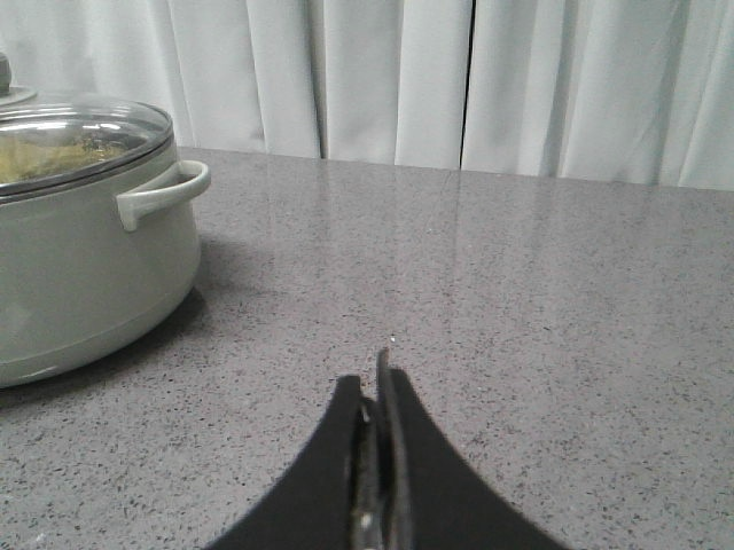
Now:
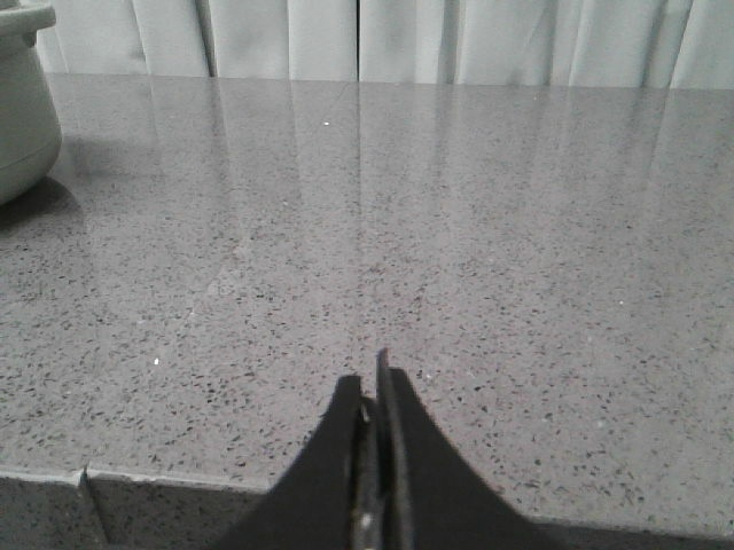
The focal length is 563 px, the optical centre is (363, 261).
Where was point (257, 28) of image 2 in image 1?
[368, 116]
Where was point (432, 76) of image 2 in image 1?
[535, 168]
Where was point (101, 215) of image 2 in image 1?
[232, 342]
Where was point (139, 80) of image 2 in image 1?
[258, 161]
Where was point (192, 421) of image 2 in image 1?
out of view
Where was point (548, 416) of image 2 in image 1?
out of view
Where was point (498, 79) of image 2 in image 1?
[604, 175]
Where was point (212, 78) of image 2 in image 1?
[323, 161]
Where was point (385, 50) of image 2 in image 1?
[490, 142]
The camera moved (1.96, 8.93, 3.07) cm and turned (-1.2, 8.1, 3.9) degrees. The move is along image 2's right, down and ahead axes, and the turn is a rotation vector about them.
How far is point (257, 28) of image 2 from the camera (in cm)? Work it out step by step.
In image 1: (368, 116)
Lens distortion: small
Corrected for the turn = (368, 116) rotated by (1.2, -8.1, -3.9) degrees = (277, 105)
Shift in y = 105 - 28 = 77 px
Pixels from centre = 105 - 261 = -156 px
Depth = (focal length * move down - pixels from centre * move ahead) / shift = (563 * 8.93 - (-156) * 3.07) / 77 = (5027.59 - (-478.92)) / 77 = 5506.51 / 77 = 71.5 cm
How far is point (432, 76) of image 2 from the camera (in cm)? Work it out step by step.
In image 1: (535, 168)
Lens distortion: small
Corrected for the turn = (535, 168) rotated by (1.2, -8.1, -3.9) degrees = (445, 150)
Shift in y = 150 - 76 = 74 px
Pixels from centre = 150 - 261 = -111 px
Depth = (focal length * move down - pixels from centre * move ahead) / shift = (563 * 8.93 - (-111) * 3.07) / 74 = (5027.59 - (-340.77)) / 74 = 5368.36 / 74 = 72.5 cm
